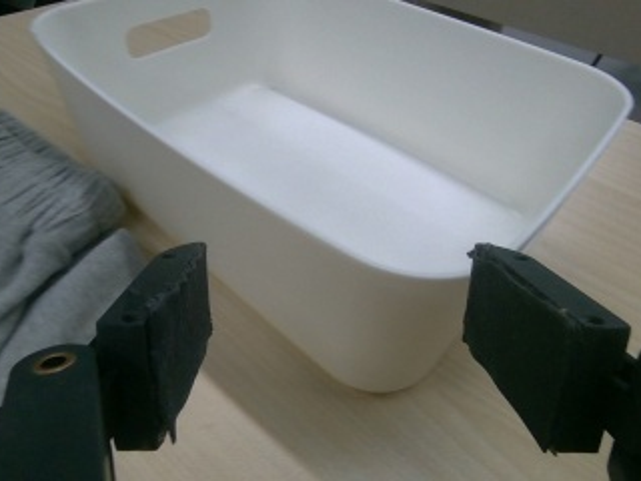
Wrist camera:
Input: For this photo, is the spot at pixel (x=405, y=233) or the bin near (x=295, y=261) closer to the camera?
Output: bin near (x=295, y=261)
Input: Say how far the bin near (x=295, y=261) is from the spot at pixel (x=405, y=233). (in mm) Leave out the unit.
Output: 133
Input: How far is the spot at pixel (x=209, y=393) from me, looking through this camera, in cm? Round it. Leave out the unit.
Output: 19
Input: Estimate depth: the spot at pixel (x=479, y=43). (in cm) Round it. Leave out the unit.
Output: 27
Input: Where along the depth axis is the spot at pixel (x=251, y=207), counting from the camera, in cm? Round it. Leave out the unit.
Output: 15
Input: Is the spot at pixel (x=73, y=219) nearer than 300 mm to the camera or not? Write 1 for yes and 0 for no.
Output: 1
